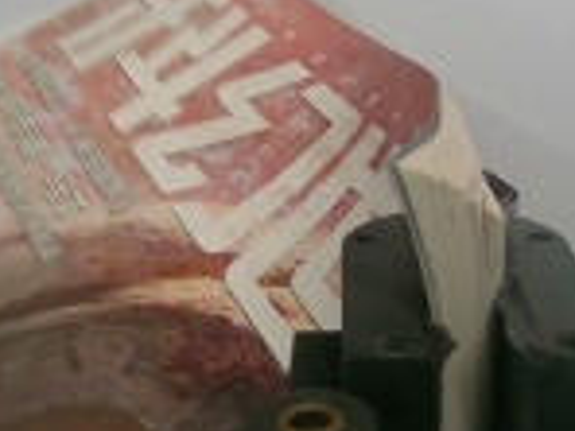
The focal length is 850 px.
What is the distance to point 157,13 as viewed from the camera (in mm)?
235

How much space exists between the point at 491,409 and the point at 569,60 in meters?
0.156

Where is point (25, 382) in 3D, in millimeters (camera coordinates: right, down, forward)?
(-51, 33, 171)

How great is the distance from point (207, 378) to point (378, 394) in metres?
0.093

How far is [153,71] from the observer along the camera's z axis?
22.0cm

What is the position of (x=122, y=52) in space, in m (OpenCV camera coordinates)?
(-0.042, -0.042, 0.226)

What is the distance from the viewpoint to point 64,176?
20.2cm

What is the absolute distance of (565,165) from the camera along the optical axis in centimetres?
19.7

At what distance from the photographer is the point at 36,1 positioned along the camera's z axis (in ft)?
0.902

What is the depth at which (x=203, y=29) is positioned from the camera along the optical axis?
0.228 meters

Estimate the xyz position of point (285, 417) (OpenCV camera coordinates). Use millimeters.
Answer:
(0, 17, 72)

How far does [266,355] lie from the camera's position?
165mm

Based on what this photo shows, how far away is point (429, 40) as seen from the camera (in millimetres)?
231

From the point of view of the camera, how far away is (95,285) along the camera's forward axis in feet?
0.596

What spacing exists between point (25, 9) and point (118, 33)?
0.188ft

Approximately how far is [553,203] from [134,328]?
9.8 centimetres
